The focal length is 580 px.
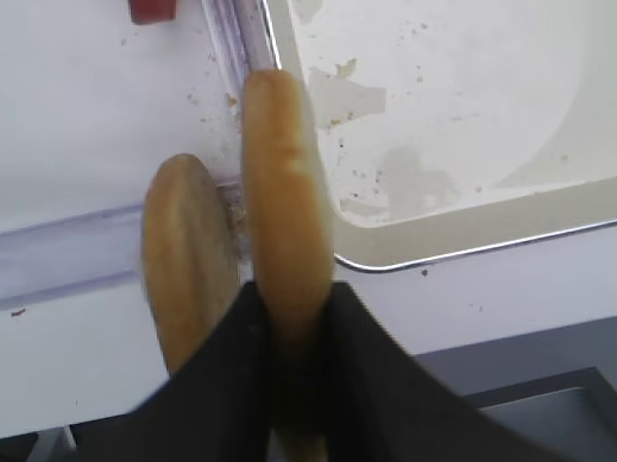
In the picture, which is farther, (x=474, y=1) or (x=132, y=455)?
(x=474, y=1)

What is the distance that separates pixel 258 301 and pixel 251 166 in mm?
25

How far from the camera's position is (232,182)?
249 millimetres

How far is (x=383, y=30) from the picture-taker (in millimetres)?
228

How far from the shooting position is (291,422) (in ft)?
0.374

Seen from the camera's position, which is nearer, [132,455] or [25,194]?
[132,455]

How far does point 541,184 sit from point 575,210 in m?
0.018

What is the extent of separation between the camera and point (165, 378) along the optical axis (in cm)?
28.3

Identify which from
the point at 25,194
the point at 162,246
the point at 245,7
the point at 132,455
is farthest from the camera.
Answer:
the point at 25,194

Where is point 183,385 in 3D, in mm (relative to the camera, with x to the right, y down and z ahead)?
(-17, 21, 79)

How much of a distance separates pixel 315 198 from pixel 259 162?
1.2 cm

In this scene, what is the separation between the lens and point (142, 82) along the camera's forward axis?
0.758 feet

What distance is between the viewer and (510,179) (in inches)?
10.05

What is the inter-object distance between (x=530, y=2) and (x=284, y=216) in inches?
7.02

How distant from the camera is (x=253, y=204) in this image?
0.343 ft

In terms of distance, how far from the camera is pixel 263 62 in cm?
23.2

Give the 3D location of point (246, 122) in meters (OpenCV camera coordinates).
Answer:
(-0.012, -0.021, 0.114)

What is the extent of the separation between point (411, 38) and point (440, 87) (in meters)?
0.023

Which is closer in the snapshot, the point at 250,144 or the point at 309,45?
the point at 250,144

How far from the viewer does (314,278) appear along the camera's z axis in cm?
10.3

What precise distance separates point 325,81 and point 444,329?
133 mm

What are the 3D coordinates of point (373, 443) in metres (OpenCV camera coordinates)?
(0.007, 0.023, 0.065)

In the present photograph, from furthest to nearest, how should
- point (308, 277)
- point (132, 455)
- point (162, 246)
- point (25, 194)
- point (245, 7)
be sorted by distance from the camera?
point (25, 194), point (245, 7), point (162, 246), point (308, 277), point (132, 455)
